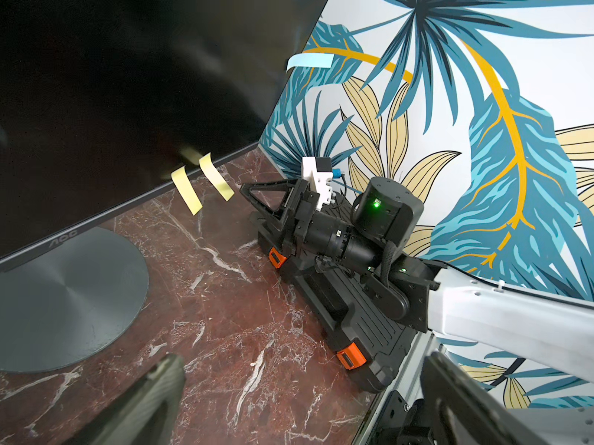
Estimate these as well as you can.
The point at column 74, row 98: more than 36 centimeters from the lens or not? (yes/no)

No

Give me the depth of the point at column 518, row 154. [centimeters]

About 43.2 centimeters.

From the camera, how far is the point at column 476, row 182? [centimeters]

About 48.6 centimeters.

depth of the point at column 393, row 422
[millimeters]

The point at column 393, row 422 sits about 457 millimeters away.

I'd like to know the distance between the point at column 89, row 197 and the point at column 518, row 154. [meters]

It comes to 0.623 meters.

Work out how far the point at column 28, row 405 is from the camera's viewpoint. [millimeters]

Approximately 291 millimeters.

